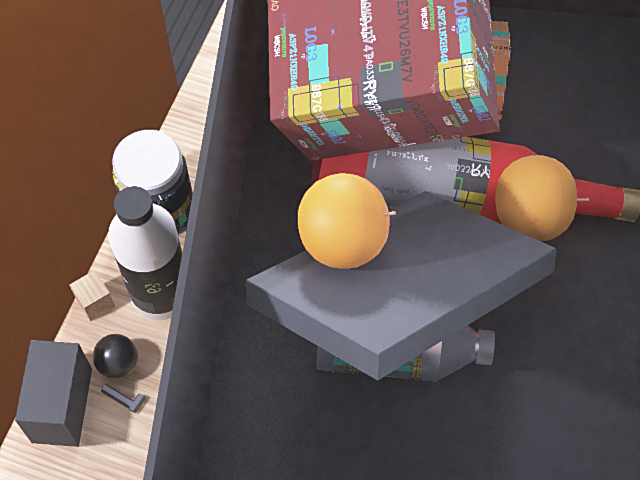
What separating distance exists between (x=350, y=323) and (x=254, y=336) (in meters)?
0.223

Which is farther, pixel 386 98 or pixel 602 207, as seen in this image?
pixel 602 207

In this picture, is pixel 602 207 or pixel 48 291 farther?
pixel 48 291

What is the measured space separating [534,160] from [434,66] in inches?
5.73

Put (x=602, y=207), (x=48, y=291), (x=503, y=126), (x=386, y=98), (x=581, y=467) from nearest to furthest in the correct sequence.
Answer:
(x=386, y=98) → (x=581, y=467) → (x=602, y=207) → (x=503, y=126) → (x=48, y=291)

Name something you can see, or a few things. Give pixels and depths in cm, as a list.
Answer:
- ball (115, 356): 109.0 cm

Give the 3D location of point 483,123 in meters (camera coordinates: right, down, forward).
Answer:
(0.134, -0.096, 1.030)

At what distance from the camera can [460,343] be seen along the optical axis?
1.071m

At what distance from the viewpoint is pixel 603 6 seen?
1272mm

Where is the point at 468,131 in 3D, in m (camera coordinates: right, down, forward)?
(0.124, -0.091, 1.046)

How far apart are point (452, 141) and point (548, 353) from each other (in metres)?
0.209

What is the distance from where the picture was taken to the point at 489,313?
114.2cm

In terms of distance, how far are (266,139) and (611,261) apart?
0.349 m

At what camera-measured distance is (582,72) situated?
1.255m

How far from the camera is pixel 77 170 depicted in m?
1.928

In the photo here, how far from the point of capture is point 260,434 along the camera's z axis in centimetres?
109.4

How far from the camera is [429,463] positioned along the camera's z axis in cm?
108.1

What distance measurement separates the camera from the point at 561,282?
1.154m
